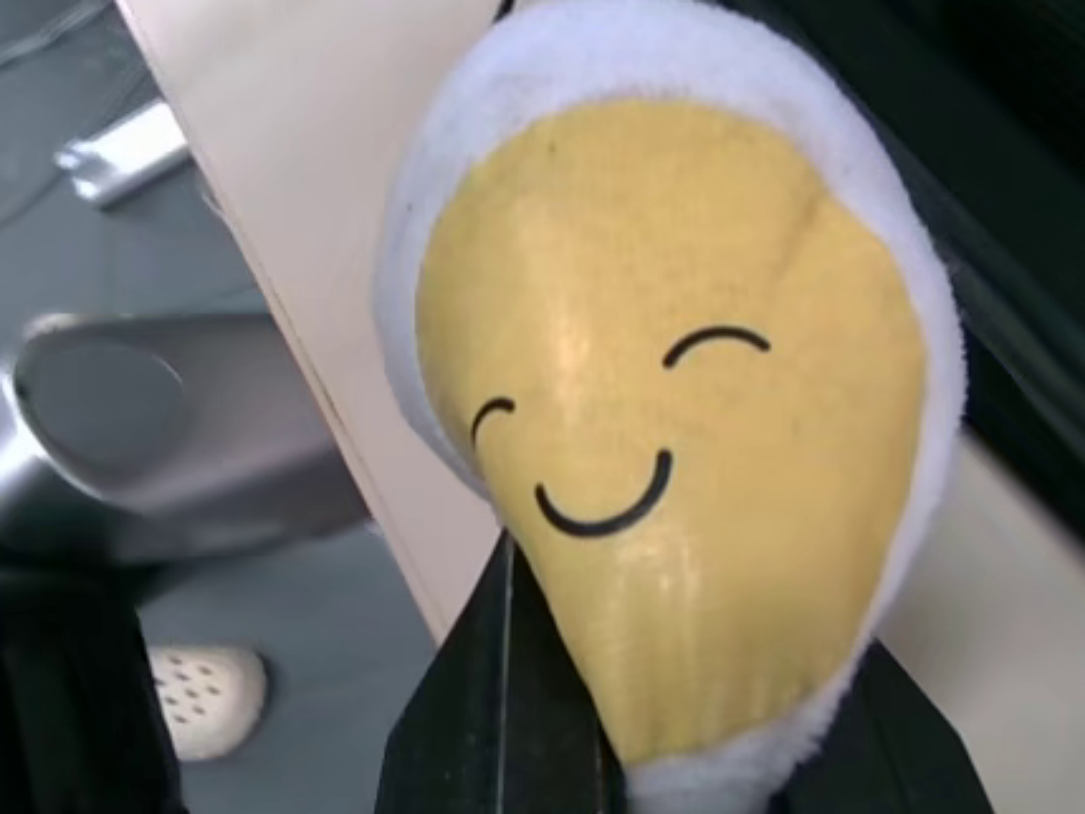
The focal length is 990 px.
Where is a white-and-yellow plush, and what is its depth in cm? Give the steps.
Position in the image: (666, 314)
Endpoints: (530, 560), (962, 402)
Span in the image = √((962 − 530)² + (560 − 402)²) = 460 px
True span ≈ 3.1 cm
Depth = focal length × true span ÷ span in the image = 990 × 3.1 ÷ 460 = 6.7 cm
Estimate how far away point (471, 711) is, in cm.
6.3
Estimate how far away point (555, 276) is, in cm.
6.4
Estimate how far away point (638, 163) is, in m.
0.06
